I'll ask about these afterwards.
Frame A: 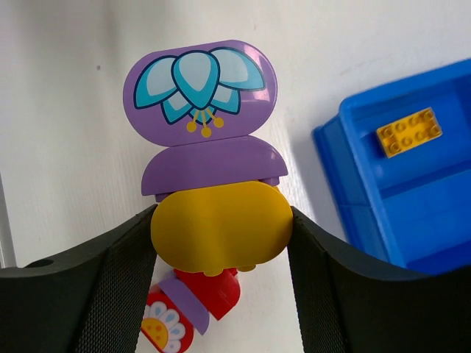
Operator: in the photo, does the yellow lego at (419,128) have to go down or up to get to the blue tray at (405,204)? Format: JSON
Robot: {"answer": "down"}
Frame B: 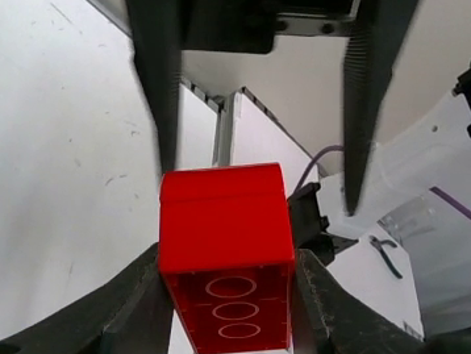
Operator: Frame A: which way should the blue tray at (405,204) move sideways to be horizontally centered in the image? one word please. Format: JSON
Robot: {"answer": "left"}
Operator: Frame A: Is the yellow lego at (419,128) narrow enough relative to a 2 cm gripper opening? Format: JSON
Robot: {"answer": false}
